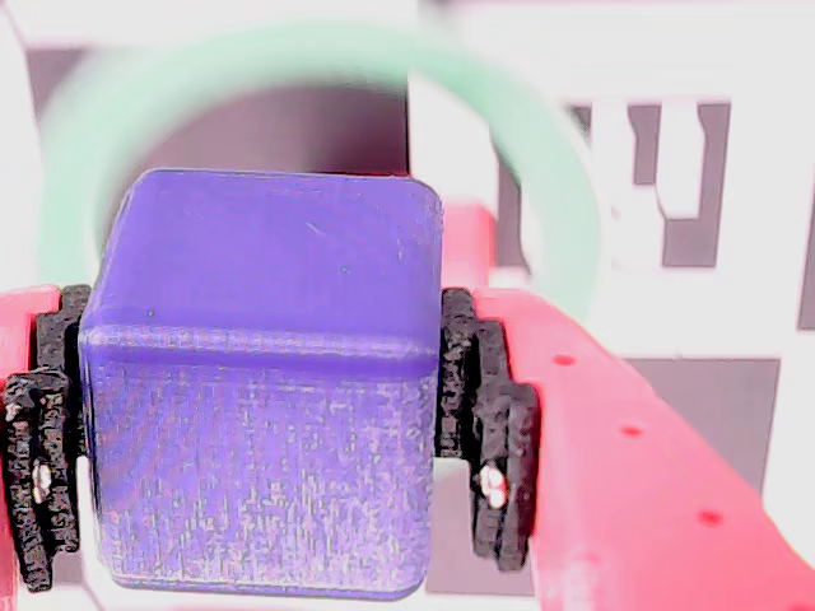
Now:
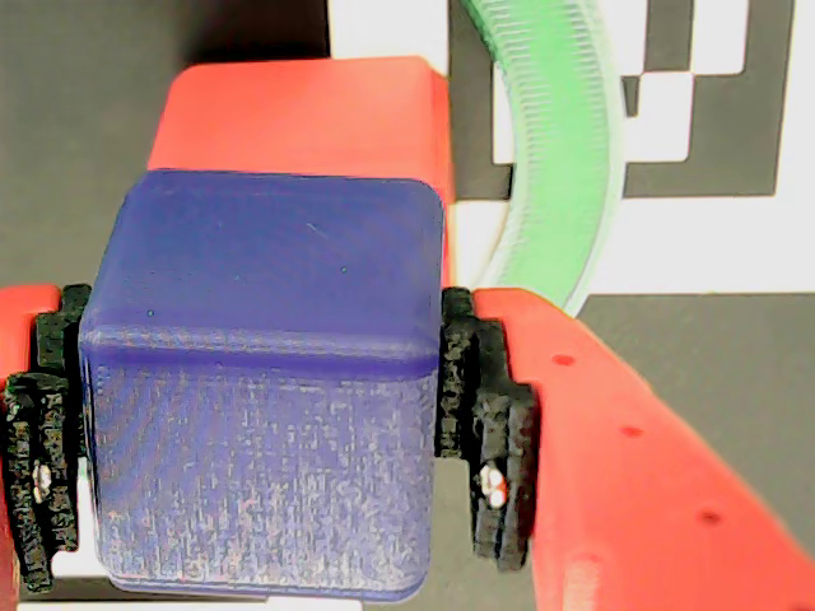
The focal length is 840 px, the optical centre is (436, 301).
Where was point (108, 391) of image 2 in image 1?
moved
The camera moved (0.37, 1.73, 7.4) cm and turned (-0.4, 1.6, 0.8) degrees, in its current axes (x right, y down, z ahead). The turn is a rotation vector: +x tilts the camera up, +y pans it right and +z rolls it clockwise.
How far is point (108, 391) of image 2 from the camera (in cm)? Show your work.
Match in image 1: it moved, so can't triangulate
Depth ≈ 9.6 cm
